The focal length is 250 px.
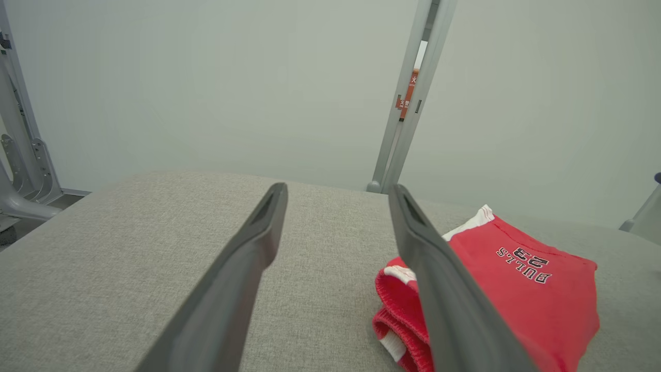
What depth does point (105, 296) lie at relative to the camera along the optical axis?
210mm

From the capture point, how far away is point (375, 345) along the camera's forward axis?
0.683ft

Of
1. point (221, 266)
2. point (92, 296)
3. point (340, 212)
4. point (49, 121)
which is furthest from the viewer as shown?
point (49, 121)

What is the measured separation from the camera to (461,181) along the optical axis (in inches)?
30.99

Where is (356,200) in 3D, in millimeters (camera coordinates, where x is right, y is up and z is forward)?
(43, -39, 425)

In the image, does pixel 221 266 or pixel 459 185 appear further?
pixel 459 185

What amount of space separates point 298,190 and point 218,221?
0.143 m

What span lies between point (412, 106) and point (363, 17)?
9.96 inches

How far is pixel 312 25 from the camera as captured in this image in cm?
60.3

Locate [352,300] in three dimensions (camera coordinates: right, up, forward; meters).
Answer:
(0.022, -0.119, 0.241)

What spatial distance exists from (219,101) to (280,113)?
168 millimetres

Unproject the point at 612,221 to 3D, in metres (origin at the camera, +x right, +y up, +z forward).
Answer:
(1.029, -0.162, 0.865)

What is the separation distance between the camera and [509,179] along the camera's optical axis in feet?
2.572

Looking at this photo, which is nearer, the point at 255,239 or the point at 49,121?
the point at 255,239

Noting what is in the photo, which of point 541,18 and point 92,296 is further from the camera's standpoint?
point 541,18

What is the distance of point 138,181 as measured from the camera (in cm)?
38.9

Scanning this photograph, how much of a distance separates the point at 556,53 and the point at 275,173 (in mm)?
824

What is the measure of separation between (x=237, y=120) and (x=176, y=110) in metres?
0.169

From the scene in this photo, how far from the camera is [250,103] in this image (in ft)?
2.241

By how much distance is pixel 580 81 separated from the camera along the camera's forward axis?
651 mm

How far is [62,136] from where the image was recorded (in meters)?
0.711

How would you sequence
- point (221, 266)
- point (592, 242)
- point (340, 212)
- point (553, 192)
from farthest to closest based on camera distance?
point (553, 192) → point (592, 242) → point (340, 212) → point (221, 266)

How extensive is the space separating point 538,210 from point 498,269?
764 millimetres
